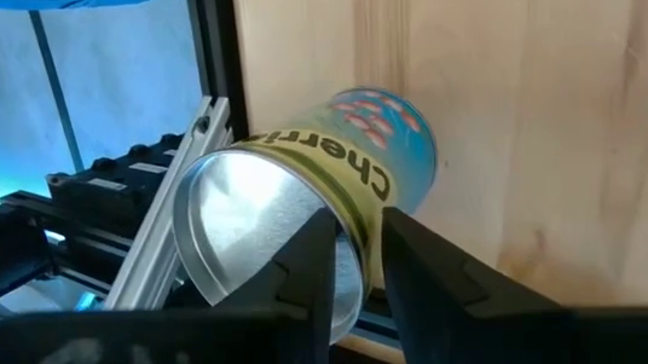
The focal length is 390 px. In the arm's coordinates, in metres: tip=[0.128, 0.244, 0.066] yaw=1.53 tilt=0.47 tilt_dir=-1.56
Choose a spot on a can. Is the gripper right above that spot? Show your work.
Can: at (346, 161)
Going straight down, the gripper lands at: (364, 224)
Gap right in the picture ≈ -0.011 m
Gap up in the picture ≈ 0.014 m
Picture right, in the arm's axes = (cos(yaw), sin(yaw)) = (cos(1.53), sin(1.53)) = (0.041, 0.999)
Picture up, in the arm's axes = (-sin(yaw), cos(yaw)) = (-0.999, 0.041)
Move = gap right * picture right + gap up * picture up = -0.011 * (0.041, 0.999) + 0.014 * (-0.999, 0.041) = (-0.014, -0.010) m
Goal = tip + move = (0.128, 0.244) + (-0.014, -0.010) = (0.114, 0.234) m
Length of the move = sqrt((-0.014)^2 + (-0.010)^2) = 0.017 m
Lined up (within 0.02 m)? 0.017 < 0.02, so yes
